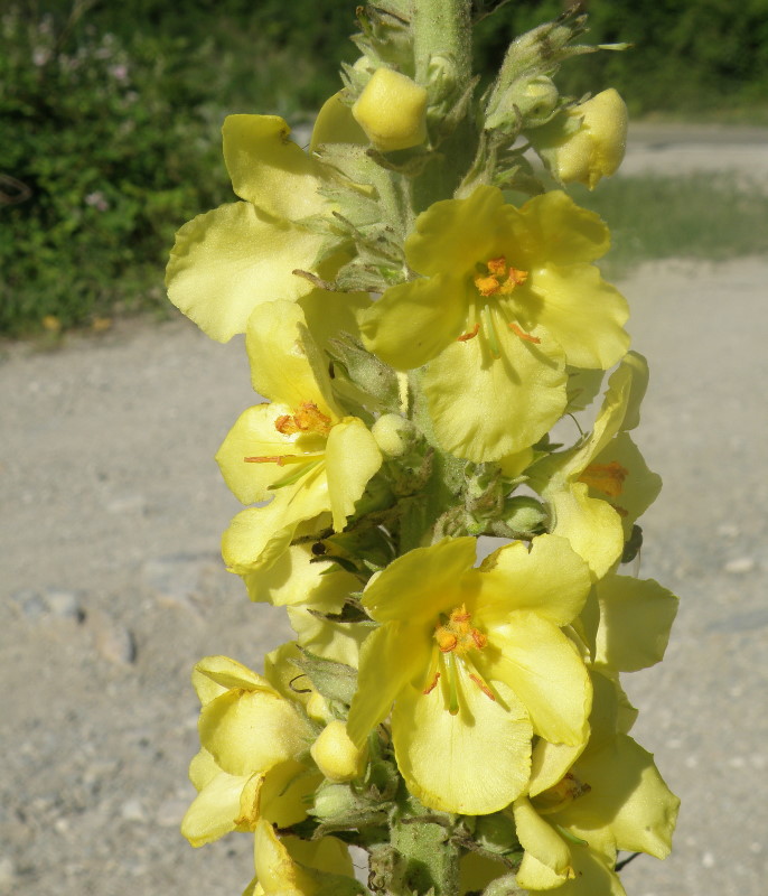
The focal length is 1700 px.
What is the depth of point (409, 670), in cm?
22.3
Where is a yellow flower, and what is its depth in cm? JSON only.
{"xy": [473, 668], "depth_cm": 22.6}
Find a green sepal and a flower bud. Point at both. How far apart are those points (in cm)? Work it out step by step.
Green sepal: at (365, 371), depth: about 23.4 cm
Flower bud: at (587, 140), depth: about 23.0 cm
Offset in the image plane: about 4.3 cm
Depth offset = 23.4 - 23.0 = 0.4 cm
Straight-line distance = sqrt(offset in the image plane^2 + depth offset^2) = sqrt(4.3^2 + 0.4^2) = 4.3 cm
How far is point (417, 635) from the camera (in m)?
0.224
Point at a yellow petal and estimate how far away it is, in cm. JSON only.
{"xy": [235, 267], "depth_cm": 24.4}
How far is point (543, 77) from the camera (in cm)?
22.9
